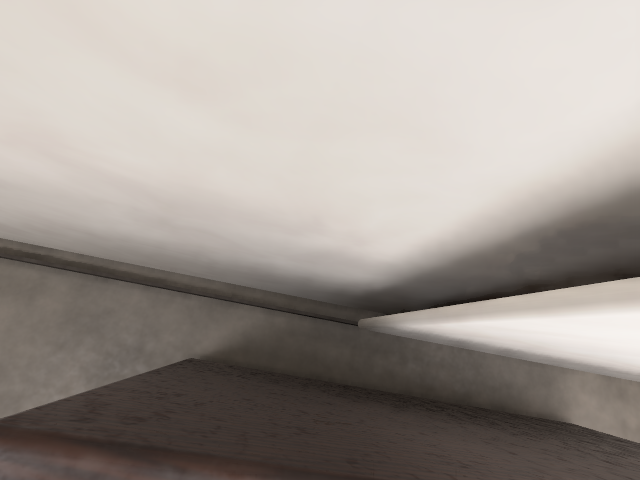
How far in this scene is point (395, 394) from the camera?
2.06 m

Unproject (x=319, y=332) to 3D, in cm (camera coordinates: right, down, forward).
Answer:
(-0.3, 62.9, 220.2)

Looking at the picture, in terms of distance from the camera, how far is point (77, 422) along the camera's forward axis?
617 millimetres

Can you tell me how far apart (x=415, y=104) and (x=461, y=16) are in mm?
108

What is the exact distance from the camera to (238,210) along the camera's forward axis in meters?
0.82

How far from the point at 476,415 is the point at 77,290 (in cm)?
248.1

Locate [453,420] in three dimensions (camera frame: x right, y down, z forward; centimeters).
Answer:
(60.1, 81.2, 145.7)

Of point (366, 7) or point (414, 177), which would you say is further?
point (414, 177)

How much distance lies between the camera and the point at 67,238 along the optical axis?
64.52 inches

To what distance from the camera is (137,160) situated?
0.64 meters

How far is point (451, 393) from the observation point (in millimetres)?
2230

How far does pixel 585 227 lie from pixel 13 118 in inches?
40.86

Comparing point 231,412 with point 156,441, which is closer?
point 156,441

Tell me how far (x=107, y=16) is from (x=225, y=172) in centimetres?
31.1

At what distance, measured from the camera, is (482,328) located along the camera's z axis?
0.84 m

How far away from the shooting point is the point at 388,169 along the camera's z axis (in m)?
0.52

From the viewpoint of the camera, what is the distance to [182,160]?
2.004ft

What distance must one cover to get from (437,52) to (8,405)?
2.65 m

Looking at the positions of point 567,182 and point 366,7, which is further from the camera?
point 567,182

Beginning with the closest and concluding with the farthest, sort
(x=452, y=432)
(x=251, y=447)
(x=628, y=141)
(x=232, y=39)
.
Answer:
(x=232, y=39)
(x=628, y=141)
(x=251, y=447)
(x=452, y=432)

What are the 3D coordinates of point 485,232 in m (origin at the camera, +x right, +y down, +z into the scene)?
(0.348, -0.016, 0.681)

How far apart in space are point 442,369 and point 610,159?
2171 mm

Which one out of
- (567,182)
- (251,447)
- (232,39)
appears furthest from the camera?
(251,447)
